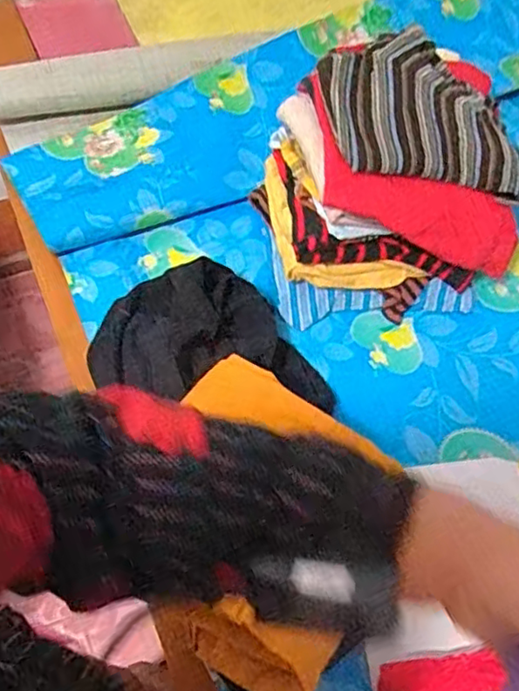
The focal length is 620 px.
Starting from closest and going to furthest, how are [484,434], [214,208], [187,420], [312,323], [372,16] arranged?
[187,420] → [484,434] → [312,323] → [214,208] → [372,16]

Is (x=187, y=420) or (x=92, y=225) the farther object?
(x=92, y=225)

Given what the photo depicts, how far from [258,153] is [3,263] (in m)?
0.918

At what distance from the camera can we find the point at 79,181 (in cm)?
95.1

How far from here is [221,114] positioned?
1040 millimetres

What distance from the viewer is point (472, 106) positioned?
0.790 meters

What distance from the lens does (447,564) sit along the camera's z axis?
0.895ft

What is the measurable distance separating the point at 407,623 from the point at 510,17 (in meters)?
1.070

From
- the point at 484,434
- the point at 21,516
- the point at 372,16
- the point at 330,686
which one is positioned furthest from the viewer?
the point at 372,16

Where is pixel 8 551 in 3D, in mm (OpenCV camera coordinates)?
(-104, 86, 254)

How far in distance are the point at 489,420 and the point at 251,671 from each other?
1.493 ft

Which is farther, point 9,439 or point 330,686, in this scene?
point 330,686

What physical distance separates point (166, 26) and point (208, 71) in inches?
11.05

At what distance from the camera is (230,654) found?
521 millimetres

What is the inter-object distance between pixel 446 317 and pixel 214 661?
0.555 meters

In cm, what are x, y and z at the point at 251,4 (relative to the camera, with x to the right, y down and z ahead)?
(-1.3, -65.9, 125.8)

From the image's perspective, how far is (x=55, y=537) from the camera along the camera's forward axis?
0.274 metres

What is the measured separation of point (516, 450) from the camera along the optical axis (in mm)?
766

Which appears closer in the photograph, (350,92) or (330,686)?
(330,686)

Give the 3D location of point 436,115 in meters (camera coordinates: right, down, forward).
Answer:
(0.220, -0.283, 0.779)

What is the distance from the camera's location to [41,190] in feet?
3.088

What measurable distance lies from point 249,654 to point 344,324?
1.566ft

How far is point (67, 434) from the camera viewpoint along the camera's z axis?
0.288 metres
